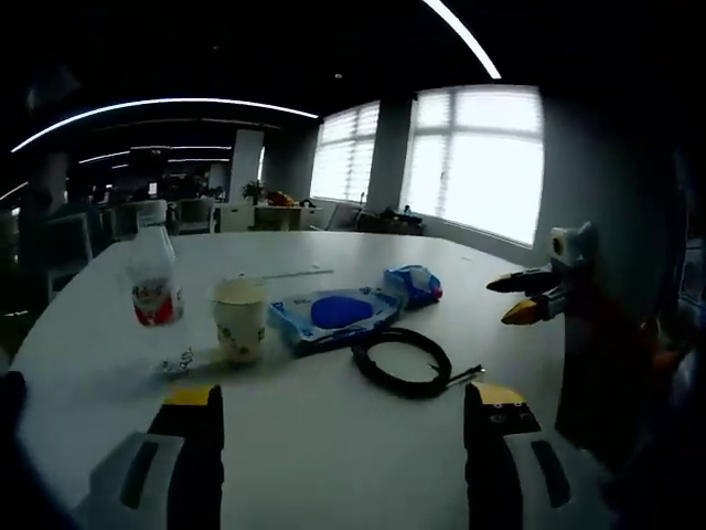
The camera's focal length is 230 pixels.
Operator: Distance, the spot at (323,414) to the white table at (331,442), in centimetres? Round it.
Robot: around 3 centimetres
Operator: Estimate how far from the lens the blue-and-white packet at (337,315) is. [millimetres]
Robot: around 352 millimetres
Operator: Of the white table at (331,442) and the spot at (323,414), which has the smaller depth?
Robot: the white table at (331,442)
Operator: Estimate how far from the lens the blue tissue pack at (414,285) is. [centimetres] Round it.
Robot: around 46 centimetres
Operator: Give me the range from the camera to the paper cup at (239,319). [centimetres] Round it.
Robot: around 21 centimetres
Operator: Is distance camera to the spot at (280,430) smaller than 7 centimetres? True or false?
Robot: false
